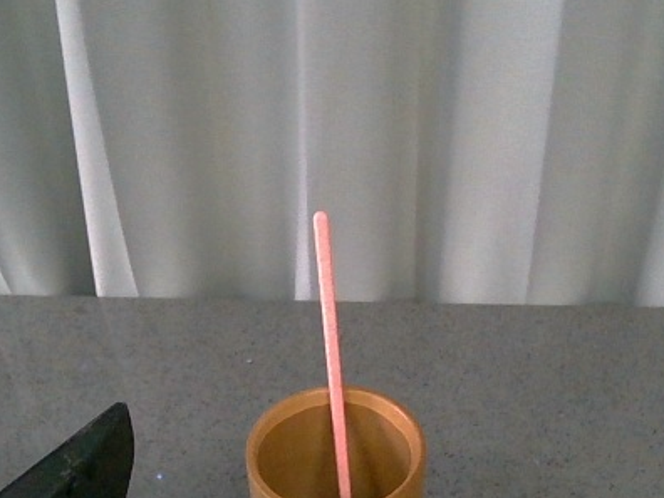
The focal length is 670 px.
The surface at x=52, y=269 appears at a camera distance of 67.5 cm.
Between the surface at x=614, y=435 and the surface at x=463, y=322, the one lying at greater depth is the surface at x=463, y=322.
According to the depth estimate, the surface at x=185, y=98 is 58.3 cm from the camera.
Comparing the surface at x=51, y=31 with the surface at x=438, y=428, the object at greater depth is the surface at x=51, y=31.
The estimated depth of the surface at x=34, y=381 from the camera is 55.8 cm.
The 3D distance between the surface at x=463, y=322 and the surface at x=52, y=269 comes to 41.2 cm.
